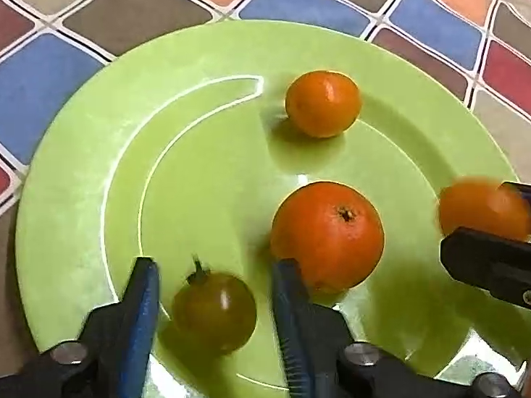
For a person facing the camera, which one is on their right, the small greenish tomato at <215, 312> or the larger orange at <327, 235>?
the small greenish tomato
Taking error as where the robot ended minus where it should be, in image x increasing rightward: if it should be at the small orange at <322, 103> but ended at the small greenish tomato at <215, 312>, is the error positive or negative?
negative
Pushed sideways the long way to the frame's border, which border does the green plate at <90, 188> hit, left or right?
right
